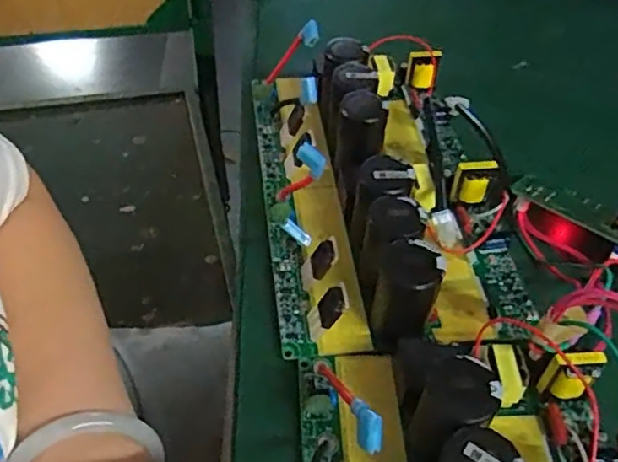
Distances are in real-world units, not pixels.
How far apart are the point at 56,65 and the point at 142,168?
1360 millimetres

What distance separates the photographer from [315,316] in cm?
31.7

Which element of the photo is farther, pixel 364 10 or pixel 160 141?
pixel 160 141

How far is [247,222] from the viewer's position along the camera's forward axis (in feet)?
1.229

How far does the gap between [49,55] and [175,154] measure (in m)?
1.387

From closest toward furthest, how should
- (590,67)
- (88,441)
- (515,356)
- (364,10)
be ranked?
(88,441), (515,356), (590,67), (364,10)

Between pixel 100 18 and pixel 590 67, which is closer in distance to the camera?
pixel 590 67

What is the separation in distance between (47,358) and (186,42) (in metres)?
1.856

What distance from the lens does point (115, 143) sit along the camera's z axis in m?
1.025

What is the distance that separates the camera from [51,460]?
25.1 centimetres

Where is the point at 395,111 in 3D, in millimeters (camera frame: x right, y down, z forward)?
(62, -86, 439)

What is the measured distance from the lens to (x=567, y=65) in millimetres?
486

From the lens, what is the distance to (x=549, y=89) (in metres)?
0.489

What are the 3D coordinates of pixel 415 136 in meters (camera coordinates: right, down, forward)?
(0.075, -0.066, 0.431)

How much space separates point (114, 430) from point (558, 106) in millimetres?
411

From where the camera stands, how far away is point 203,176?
3.175 feet

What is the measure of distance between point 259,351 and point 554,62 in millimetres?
344

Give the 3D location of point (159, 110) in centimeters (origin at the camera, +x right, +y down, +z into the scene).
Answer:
(-26.1, -21.1, 106.7)

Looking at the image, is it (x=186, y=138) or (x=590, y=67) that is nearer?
(x=590, y=67)

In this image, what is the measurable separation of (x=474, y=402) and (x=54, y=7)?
0.935m

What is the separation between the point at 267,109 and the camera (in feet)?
1.426

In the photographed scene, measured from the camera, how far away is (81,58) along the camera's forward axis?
2.123 m

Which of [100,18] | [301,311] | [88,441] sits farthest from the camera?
[100,18]
